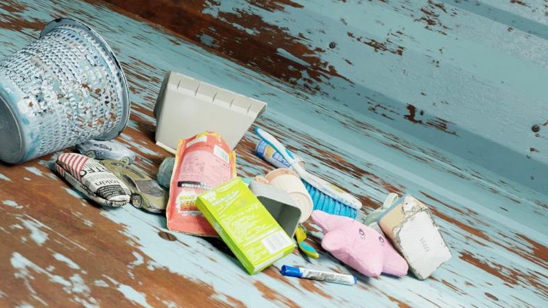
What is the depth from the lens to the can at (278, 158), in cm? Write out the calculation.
Edges: (255, 148), (305, 167)
Real span across the view ≈ 13.5 cm
Apparent span = √((305 - 255)² + (167 - 148)²) = 53 px
Focal length ≈ 630 px
Distance from the camera = focal length · real span / apparent span = 630 · 13.5 / 53 = 160.5 cm
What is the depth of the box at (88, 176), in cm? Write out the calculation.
Edges: (61, 153), (124, 205)
Real span across the view ≈ 13.4 cm
Apparent span = √((124 - 61)² + (205 - 153)²) = 82 px
Distance from the camera = focal length · real span / apparent span = 630 · 13.4 / 82 = 103.0 cm
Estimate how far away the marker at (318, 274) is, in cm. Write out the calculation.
Edges: (280, 269), (356, 280)
Real span across the view ≈ 12.7 cm
Apparent span = √((356 - 280)² + (280 - 269)²) = 77 px
Distance from the camera = focal length · real span / apparent span = 630 · 12.7 / 77 = 103.9 cm
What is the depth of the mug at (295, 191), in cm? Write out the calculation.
Edges: (256, 175), (305, 221)
Real span across the view ≈ 13.3 cm
Apparent span = √((305 - 256)² + (221 - 175)²) = 67 px
Distance from the camera = focal length · real span / apparent span = 630 · 13.3 / 67 = 125.1 cm
